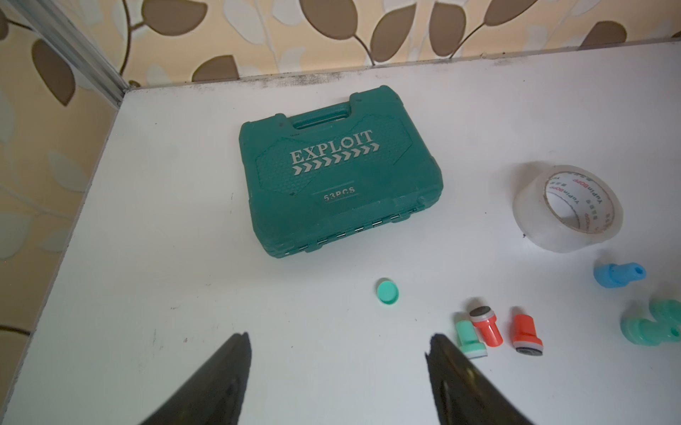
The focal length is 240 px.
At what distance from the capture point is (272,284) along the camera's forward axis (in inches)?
11.99

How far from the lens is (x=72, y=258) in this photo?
0.326 m

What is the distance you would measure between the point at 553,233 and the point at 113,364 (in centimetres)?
54.2

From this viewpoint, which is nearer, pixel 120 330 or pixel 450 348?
pixel 450 348

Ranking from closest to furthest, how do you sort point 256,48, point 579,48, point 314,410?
point 314,410, point 256,48, point 579,48

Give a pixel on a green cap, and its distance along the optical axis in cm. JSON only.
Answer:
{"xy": [388, 292], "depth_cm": 29.4}

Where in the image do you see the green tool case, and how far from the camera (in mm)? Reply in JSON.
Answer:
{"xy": [339, 177], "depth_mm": 302}

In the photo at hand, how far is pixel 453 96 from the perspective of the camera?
427 millimetres

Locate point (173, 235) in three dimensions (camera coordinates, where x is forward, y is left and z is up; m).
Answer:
(0.335, 0.235, -0.031)

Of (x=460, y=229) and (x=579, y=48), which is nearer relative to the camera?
(x=460, y=229)

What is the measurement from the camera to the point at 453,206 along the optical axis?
13.41 inches

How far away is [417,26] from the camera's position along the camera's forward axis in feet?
1.429

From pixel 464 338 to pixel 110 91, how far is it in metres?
0.684

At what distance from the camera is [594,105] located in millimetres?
410

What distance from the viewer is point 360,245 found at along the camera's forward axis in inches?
12.65

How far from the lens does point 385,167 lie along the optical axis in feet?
1.003

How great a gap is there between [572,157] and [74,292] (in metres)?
0.732

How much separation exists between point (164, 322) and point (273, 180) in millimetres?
210

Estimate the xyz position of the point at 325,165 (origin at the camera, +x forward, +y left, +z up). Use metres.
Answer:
(0.310, 0.018, 0.056)
